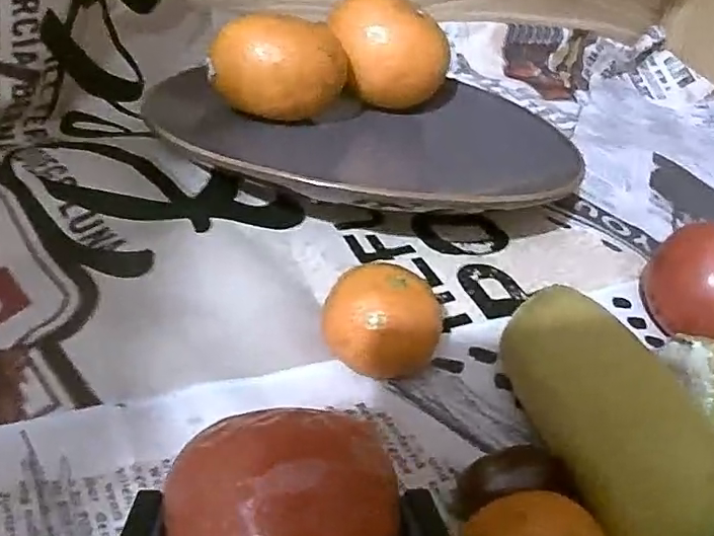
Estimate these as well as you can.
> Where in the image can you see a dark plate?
368,152
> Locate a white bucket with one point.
Not in view.
